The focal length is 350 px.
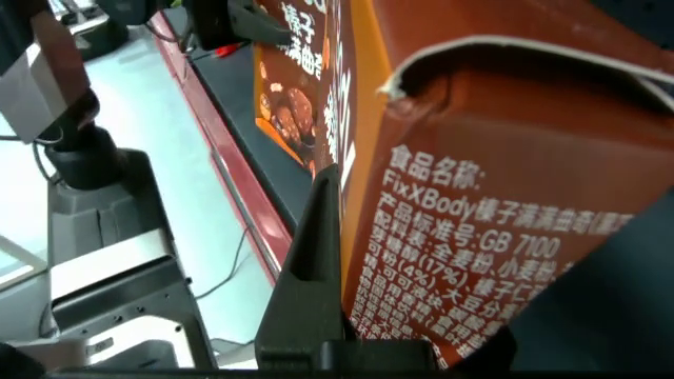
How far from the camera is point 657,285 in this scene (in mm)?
240

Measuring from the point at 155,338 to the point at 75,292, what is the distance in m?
0.108

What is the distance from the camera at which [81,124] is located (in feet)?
1.368

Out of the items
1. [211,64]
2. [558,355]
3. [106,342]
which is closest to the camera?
[558,355]

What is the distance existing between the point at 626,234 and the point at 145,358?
0.450m

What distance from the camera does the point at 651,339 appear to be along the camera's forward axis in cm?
22.3

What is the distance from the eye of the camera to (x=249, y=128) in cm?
39.5

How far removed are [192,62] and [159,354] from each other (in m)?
0.397

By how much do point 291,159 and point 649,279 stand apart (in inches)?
11.93

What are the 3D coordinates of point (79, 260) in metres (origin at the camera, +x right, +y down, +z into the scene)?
(-0.297, 0.082, 0.403)

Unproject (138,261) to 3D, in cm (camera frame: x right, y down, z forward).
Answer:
(-23.2, 8.4, 40.9)

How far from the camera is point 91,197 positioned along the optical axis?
46.4cm

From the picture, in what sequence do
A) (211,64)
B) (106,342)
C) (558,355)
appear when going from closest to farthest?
(558,355)
(106,342)
(211,64)

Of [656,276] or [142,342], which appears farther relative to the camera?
[142,342]

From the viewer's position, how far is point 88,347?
342mm

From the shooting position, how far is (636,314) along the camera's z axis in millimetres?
232

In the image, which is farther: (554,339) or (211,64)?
(211,64)

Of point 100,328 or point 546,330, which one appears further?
point 100,328

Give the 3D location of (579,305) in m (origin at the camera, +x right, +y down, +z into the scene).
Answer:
(0.173, 0.081, 0.241)

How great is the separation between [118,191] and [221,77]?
0.699 ft

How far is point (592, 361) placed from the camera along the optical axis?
22.1 cm

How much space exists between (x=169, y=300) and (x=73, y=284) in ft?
0.331

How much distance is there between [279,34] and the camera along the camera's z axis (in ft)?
0.834
